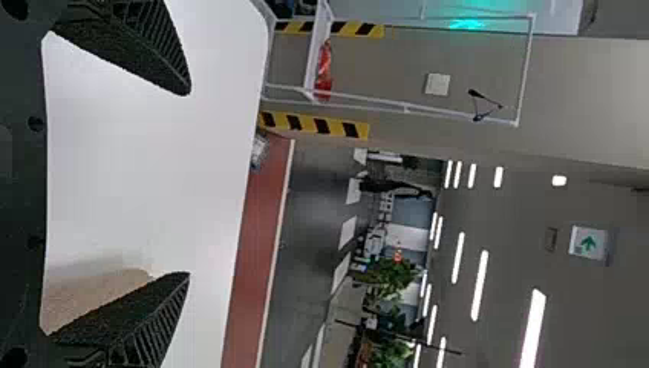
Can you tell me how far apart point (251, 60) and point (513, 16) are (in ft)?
5.75

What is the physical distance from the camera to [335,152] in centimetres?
509.9

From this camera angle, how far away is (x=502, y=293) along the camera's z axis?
4.74 m

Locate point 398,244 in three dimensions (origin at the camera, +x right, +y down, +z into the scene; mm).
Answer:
(3094, 2582, 13855)

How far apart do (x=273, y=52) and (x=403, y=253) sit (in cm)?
1270.0

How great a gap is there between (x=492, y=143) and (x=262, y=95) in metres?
1.43

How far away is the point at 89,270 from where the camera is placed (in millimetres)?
301

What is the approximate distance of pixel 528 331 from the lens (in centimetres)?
357.5

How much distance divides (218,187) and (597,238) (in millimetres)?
3074

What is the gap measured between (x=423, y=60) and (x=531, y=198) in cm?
321.4

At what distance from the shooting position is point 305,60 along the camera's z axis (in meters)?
2.13

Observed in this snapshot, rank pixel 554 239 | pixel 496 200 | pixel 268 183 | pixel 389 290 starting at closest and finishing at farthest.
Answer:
pixel 268 183
pixel 554 239
pixel 496 200
pixel 389 290

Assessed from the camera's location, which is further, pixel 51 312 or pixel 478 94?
pixel 478 94

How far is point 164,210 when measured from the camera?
38.4 centimetres

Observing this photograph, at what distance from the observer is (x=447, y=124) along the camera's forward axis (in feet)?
6.35

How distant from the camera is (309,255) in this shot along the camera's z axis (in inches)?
179.03

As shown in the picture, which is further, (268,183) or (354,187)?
(354,187)

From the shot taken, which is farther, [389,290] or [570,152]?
[389,290]

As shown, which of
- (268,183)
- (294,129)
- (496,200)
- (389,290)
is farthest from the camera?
(389,290)

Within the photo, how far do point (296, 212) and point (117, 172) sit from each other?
338.6cm

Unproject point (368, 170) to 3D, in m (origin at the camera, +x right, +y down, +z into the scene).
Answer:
(1.327, -0.358, 10.151)

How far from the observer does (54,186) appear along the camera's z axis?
0.847ft

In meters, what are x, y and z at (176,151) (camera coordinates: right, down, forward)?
(-0.173, -0.037, 0.387)
